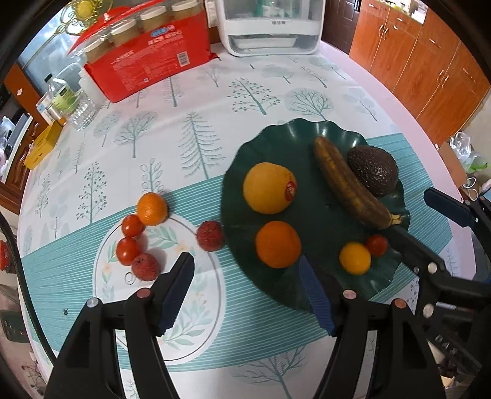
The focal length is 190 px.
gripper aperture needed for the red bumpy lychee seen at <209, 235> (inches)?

1.1 inches.

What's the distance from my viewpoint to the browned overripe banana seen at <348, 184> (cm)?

18.4 centimeters.

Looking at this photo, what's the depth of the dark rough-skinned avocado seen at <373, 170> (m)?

0.176 meters.

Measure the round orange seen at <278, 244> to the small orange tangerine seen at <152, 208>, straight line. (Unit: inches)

5.7 inches.

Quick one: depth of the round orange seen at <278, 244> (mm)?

165 millimeters.

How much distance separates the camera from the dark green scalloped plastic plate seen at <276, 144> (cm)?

23.5 centimeters.

